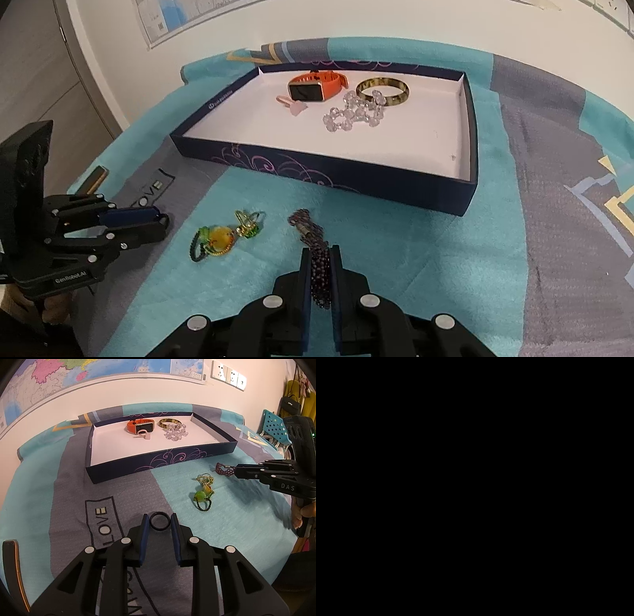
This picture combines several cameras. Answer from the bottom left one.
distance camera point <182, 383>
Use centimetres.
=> 30.7 centimetres or so.
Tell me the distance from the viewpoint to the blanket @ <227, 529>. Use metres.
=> 0.126 metres, roughly.
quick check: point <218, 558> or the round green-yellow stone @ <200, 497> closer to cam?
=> Closer: point <218, 558>
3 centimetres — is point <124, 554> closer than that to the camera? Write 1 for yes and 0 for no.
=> 0
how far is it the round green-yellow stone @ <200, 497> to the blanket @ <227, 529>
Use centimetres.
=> Approximately 5.4 centimetres.
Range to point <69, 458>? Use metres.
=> Its depth is about 0.194 metres.
